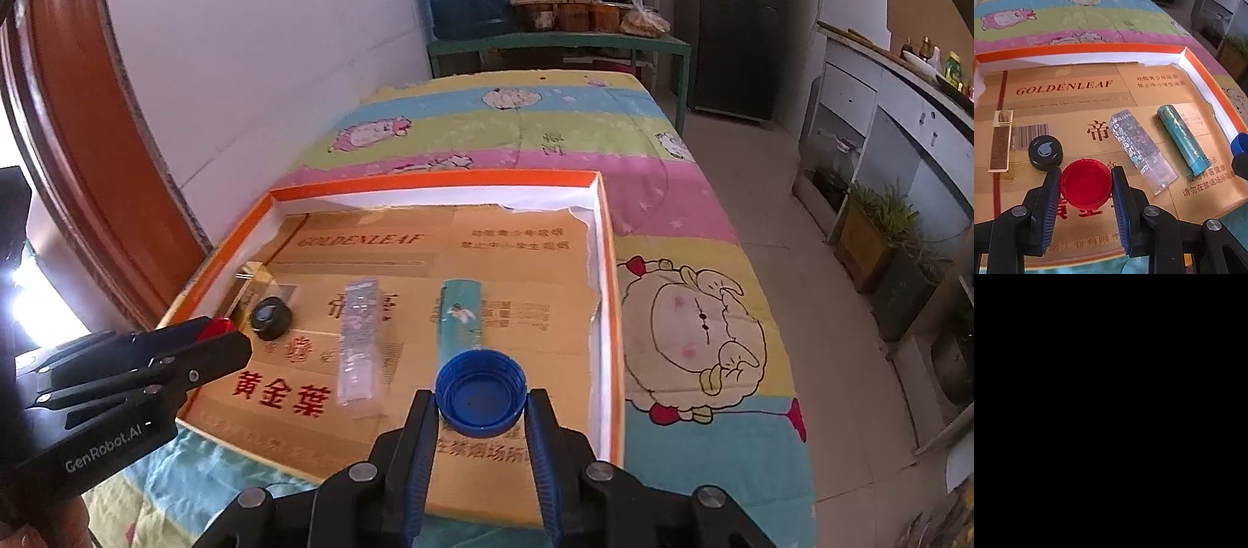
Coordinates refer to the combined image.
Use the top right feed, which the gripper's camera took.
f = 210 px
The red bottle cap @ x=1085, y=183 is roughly 3.2 centimetres across.
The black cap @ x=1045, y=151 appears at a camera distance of 16.9 centimetres.
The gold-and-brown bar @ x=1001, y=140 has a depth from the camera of 16.3 centimetres.
